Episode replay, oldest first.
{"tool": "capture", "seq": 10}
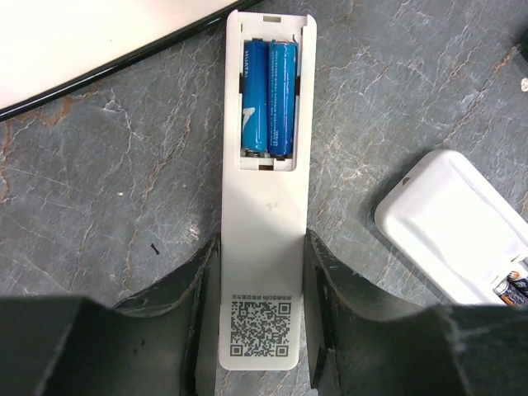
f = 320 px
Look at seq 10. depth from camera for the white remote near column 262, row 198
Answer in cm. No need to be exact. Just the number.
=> 13
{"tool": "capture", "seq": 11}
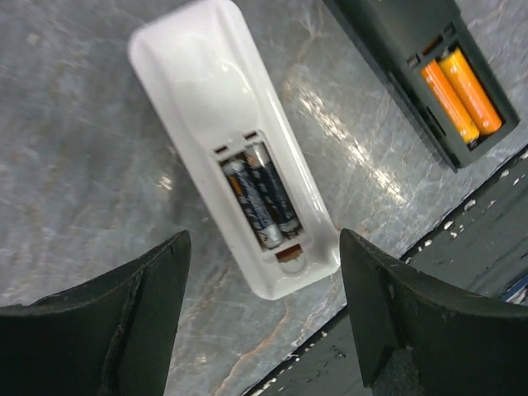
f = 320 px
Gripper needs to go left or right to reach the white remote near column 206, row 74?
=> left
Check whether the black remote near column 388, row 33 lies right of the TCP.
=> yes
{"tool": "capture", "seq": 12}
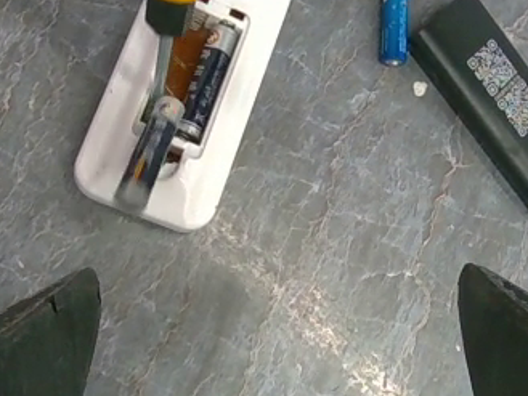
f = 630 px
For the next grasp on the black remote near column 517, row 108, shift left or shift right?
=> right
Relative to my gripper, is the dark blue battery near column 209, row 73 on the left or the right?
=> left
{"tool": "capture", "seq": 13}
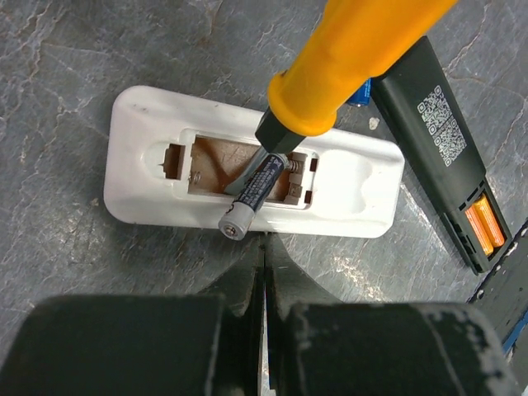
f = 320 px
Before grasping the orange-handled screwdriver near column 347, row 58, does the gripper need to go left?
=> no
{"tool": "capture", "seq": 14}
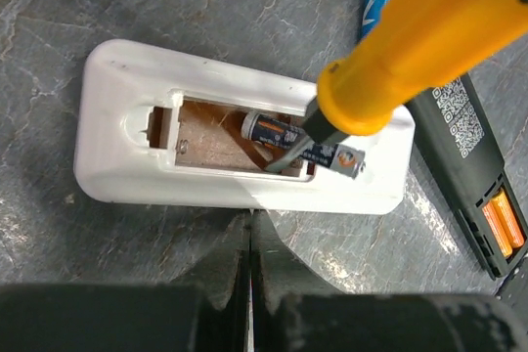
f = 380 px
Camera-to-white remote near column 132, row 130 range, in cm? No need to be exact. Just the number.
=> 11
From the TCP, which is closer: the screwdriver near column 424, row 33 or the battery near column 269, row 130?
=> battery
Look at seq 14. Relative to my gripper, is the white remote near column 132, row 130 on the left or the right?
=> left
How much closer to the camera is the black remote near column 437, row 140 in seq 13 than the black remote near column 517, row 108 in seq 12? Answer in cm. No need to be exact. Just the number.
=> 10
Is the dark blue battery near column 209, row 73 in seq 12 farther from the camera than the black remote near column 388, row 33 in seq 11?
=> yes
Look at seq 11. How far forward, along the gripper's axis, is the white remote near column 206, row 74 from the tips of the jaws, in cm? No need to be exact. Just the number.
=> 4
